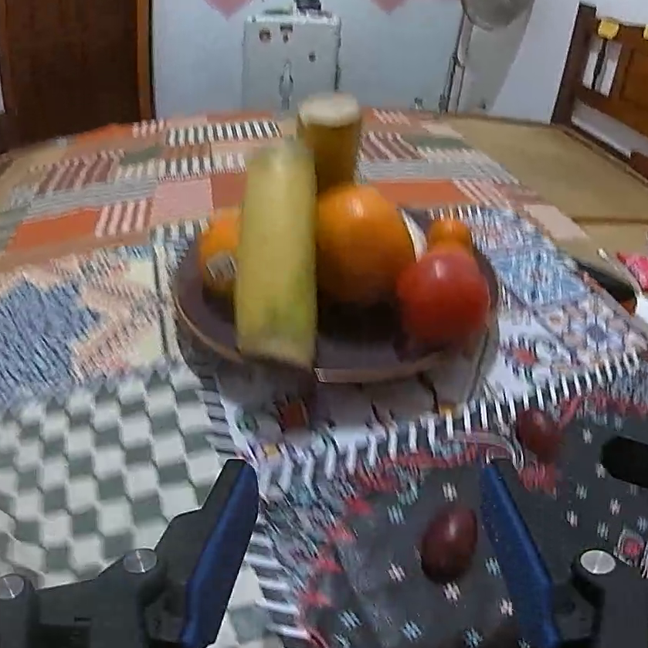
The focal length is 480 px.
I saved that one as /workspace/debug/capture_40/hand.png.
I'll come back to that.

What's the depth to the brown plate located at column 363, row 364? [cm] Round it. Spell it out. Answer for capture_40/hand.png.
Twenty-two centimetres.

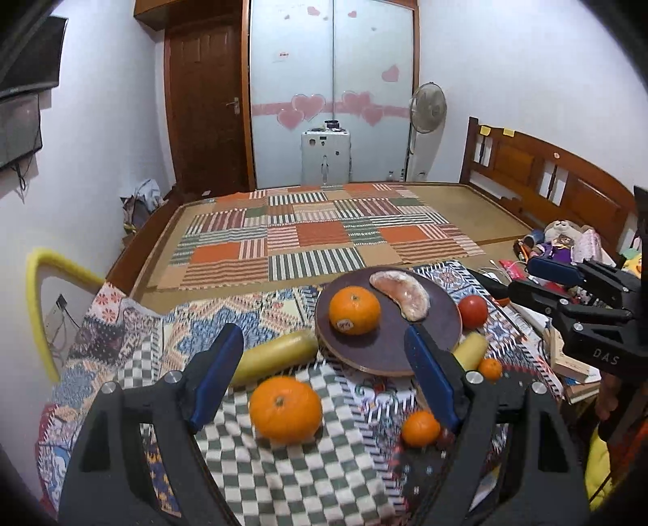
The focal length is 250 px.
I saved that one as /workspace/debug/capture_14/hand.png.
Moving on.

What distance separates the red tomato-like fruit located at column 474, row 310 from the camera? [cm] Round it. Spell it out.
Twenty-nine centimetres.

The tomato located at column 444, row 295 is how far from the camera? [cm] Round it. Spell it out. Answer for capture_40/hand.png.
Twenty-one centimetres.

